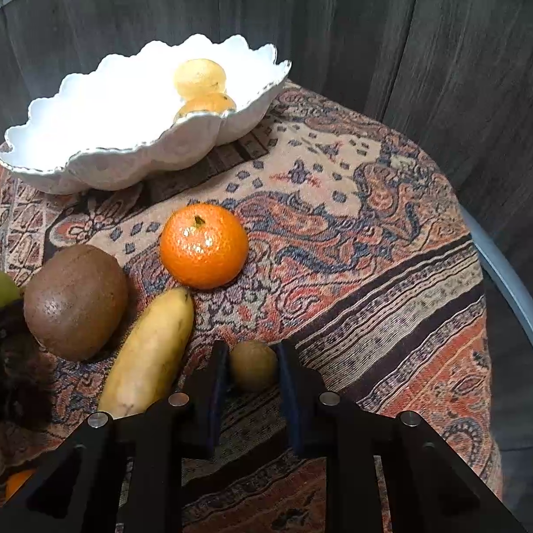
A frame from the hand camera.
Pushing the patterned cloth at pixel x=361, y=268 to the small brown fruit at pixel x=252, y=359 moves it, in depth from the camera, closer
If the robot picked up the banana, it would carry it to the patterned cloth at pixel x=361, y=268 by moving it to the right in the frame.
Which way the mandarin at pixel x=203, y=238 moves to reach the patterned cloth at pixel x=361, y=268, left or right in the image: right.
